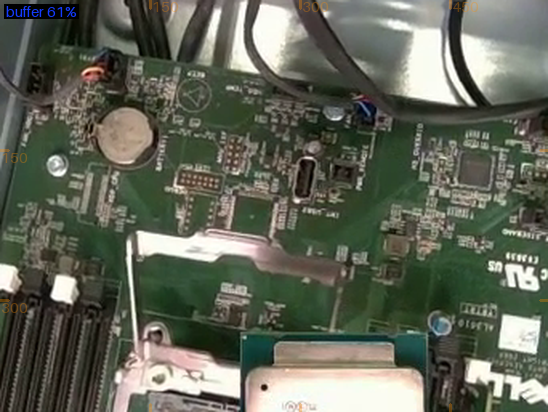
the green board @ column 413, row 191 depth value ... 22.1 centimetres
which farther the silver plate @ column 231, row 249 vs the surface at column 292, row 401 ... The silver plate @ column 231, row 249
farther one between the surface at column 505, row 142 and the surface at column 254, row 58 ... The surface at column 505, row 142
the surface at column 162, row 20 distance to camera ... 24.0 centimetres
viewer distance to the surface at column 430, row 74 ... 23.5 centimetres
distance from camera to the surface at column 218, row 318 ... 22.2 centimetres
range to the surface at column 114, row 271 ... 22.5 centimetres
